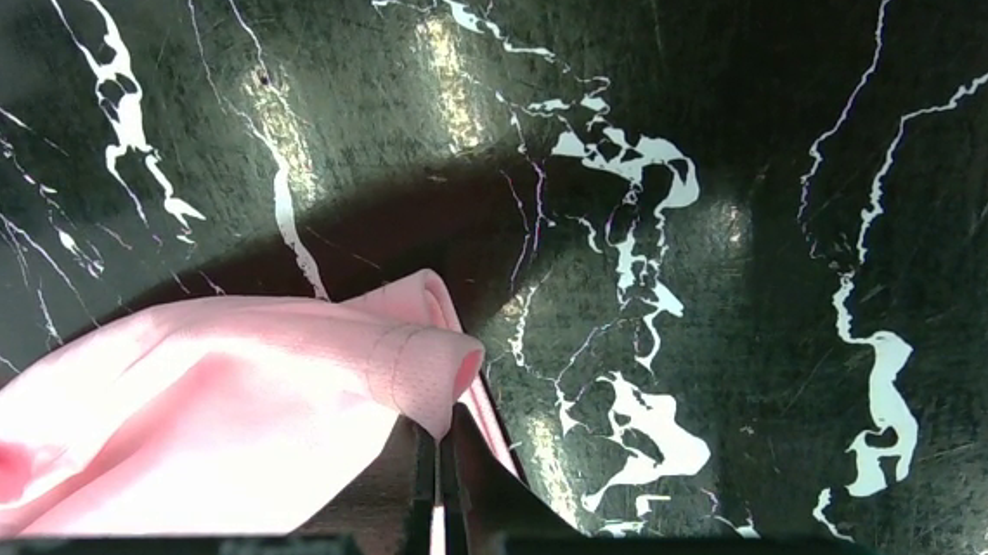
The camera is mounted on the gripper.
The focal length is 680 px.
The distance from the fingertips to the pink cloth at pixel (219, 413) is 10.1 cm.
